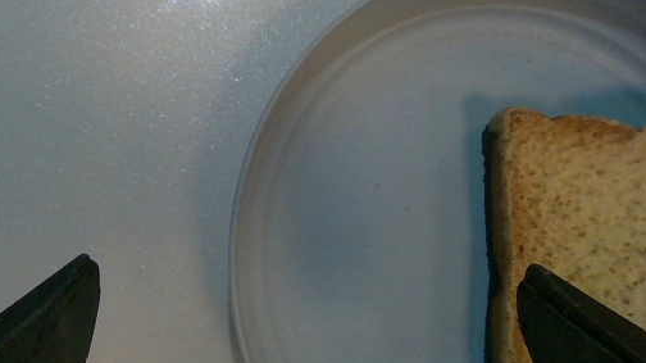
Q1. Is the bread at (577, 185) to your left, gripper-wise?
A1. no

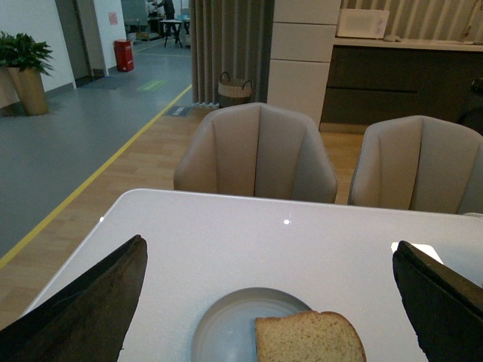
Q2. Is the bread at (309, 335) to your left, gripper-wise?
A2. no

